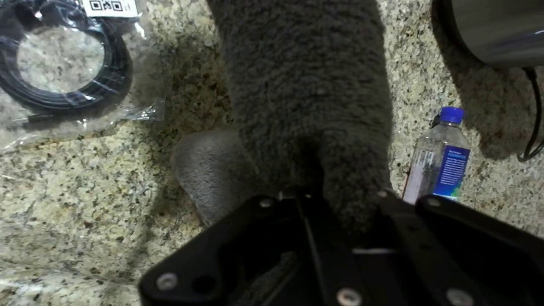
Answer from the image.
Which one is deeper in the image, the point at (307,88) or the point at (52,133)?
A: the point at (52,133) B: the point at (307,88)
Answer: A
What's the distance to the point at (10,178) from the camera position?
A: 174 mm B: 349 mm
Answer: B
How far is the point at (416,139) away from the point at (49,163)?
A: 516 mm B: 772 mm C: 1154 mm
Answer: A
